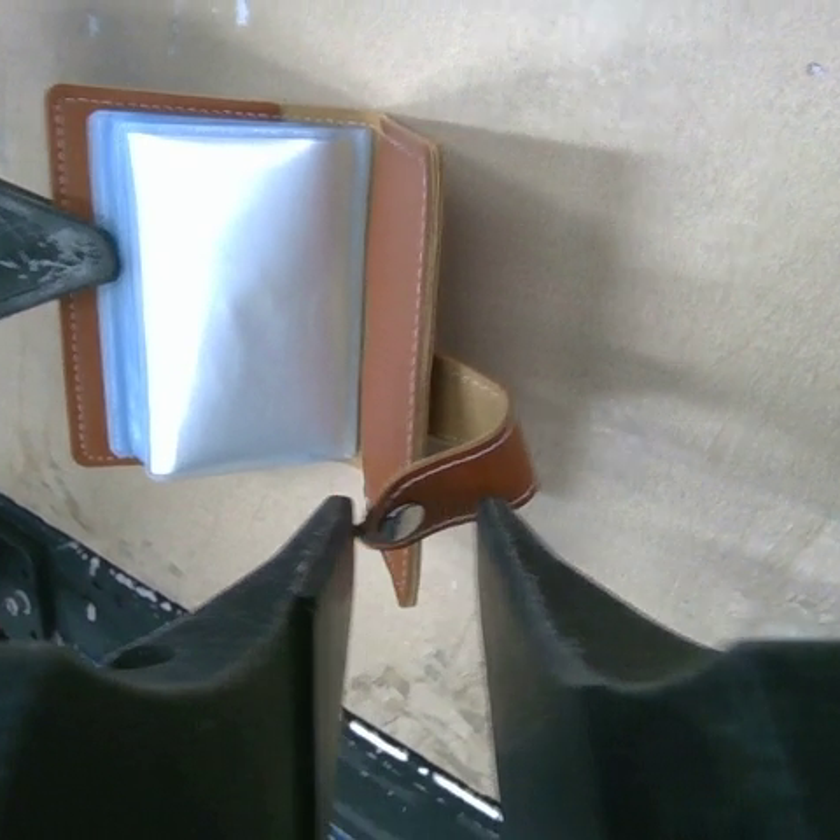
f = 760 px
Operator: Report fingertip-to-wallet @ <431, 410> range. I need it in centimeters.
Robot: 4.3
